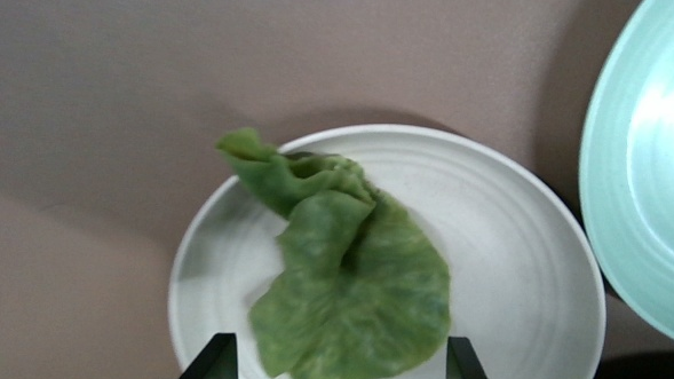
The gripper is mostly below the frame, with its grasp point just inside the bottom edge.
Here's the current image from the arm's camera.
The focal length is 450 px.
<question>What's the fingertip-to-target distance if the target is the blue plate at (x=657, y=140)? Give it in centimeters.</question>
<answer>15.7 centimeters</answer>
